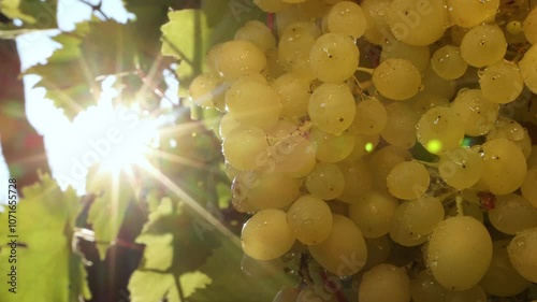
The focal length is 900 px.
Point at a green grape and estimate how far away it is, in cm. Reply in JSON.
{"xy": [459, 253], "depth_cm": 26.4}
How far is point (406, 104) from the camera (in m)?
0.293
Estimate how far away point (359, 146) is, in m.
0.289
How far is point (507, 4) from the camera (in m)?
0.285
